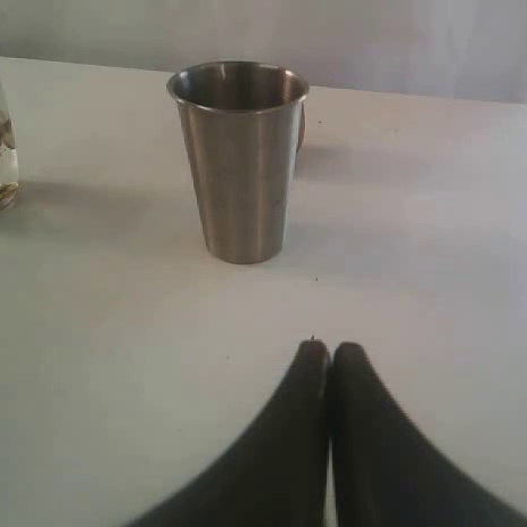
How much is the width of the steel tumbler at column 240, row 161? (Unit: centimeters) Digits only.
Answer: 7.4
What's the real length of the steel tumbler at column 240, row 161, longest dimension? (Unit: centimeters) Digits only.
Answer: 13.7
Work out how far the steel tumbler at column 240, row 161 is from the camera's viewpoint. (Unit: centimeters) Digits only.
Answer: 34.3
